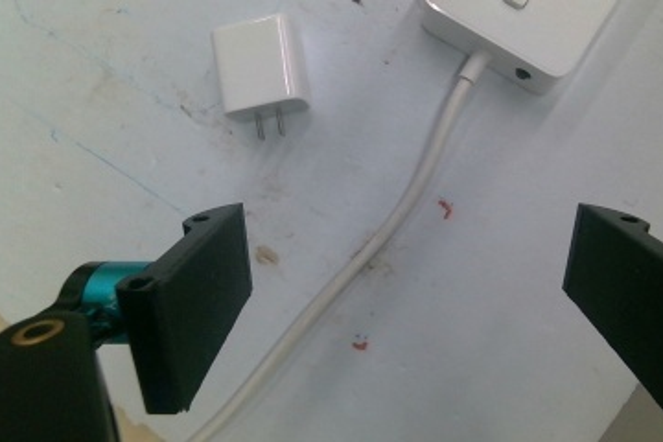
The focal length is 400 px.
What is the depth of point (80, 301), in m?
0.075
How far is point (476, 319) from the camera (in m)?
0.233
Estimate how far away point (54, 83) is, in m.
0.262
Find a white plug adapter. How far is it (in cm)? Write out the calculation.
Location: (258, 58)
Endpoints: (220, 86), (305, 70)
Size in the image = sqrt((305 - 220)^2 + (86 - 70)^2) = 86 px
Actual size: about 4.8 cm
Distance from the camera = focal length * actual size / size in the image = 400 * 4.8 / 86 = 22.3 cm
